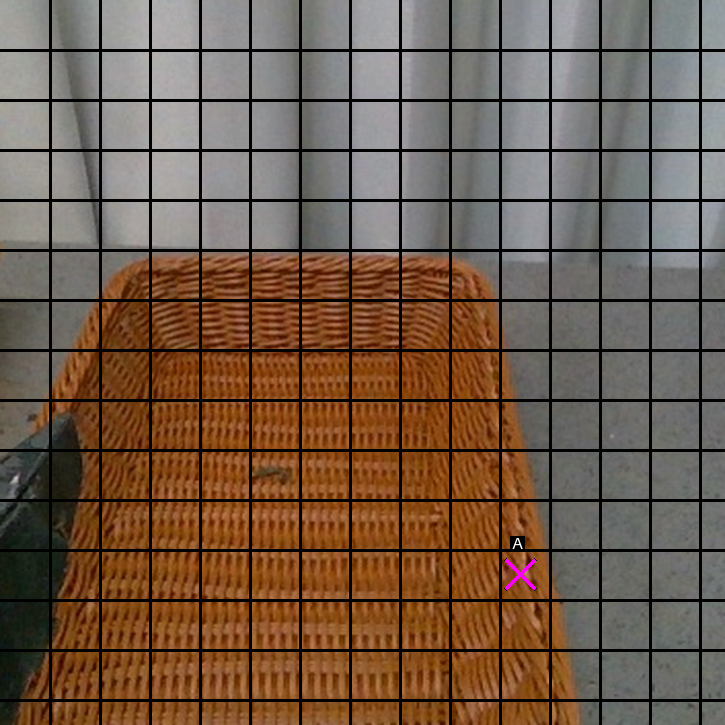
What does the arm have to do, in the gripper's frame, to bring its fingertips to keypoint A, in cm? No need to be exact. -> 7 right, 21 down, 15 forward
